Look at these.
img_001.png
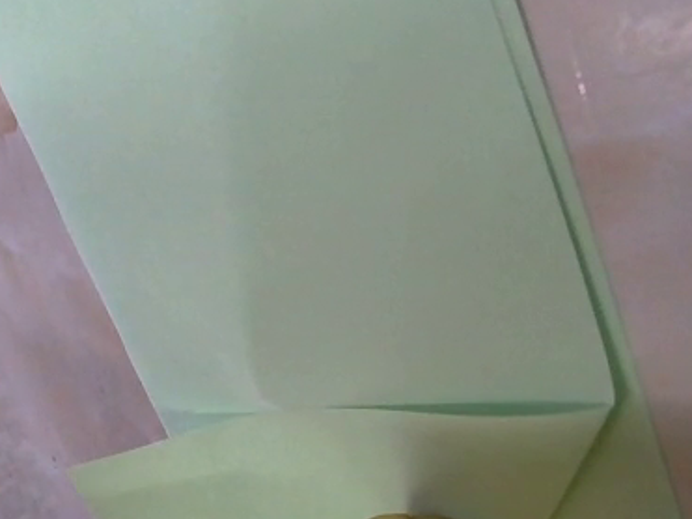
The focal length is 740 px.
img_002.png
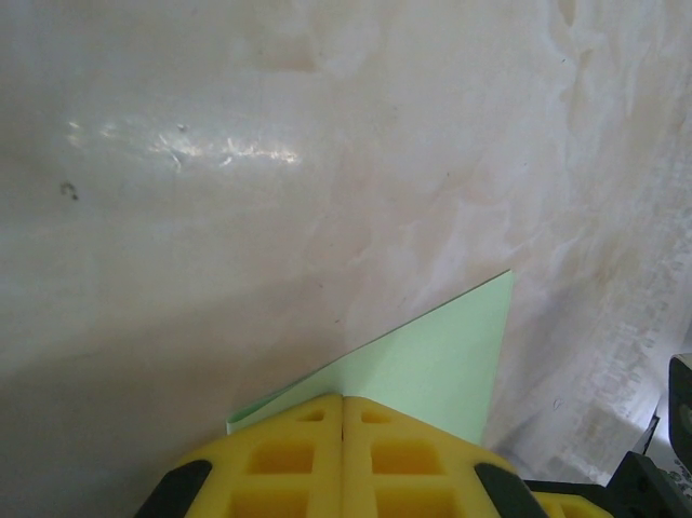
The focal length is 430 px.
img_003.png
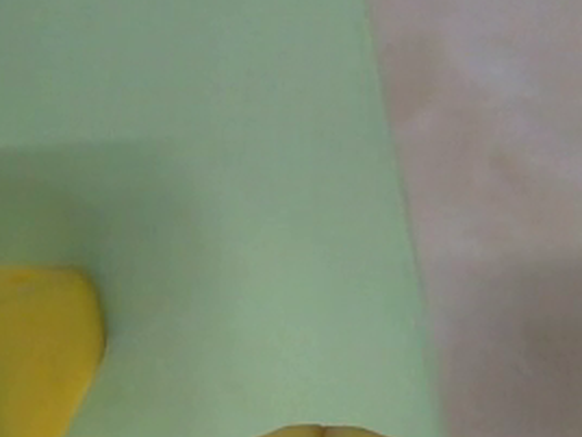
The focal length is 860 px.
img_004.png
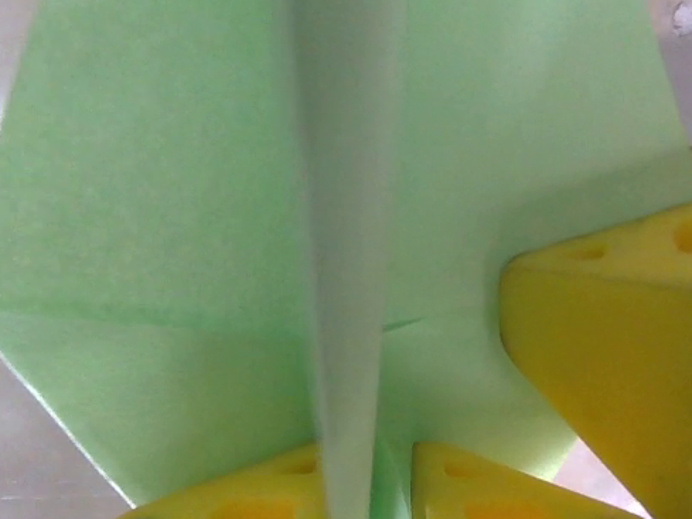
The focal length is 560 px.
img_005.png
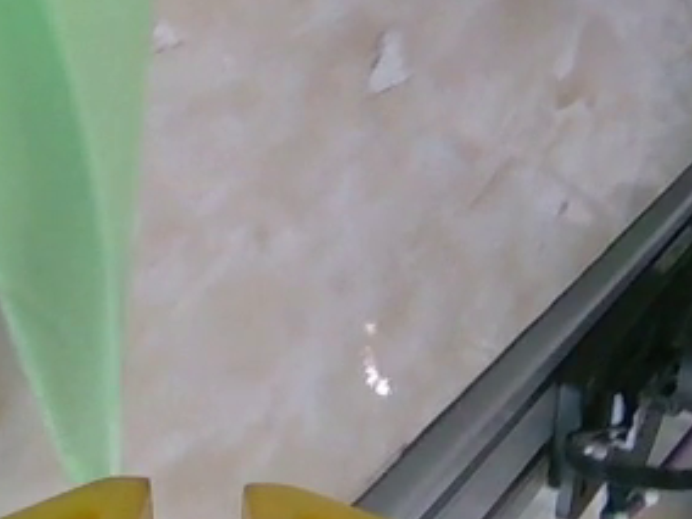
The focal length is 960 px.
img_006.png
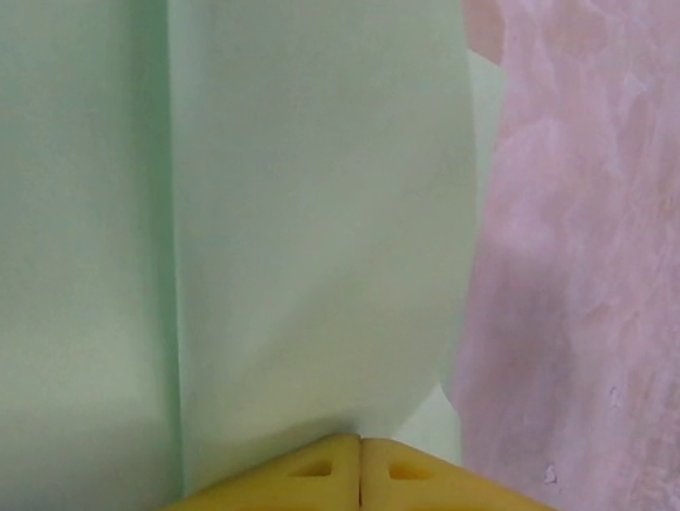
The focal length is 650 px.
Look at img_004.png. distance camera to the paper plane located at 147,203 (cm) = 7.7
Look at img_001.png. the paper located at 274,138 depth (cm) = 8.5
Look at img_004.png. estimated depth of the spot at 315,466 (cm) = 7.9
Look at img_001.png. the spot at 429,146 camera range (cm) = 6.8
